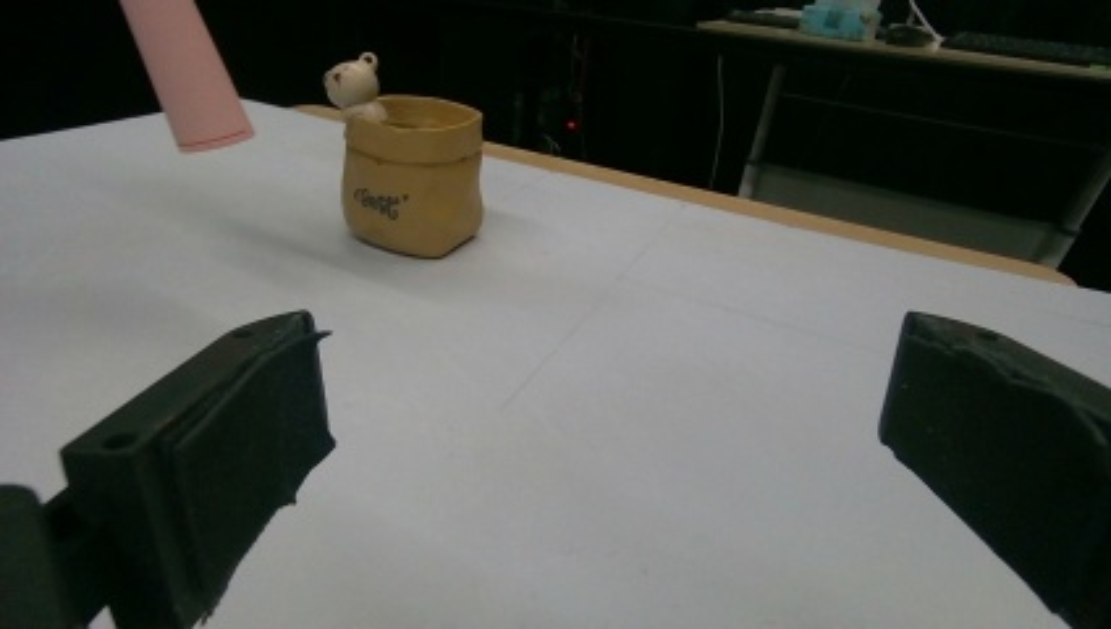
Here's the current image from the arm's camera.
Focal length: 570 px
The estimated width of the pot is 75 mm.
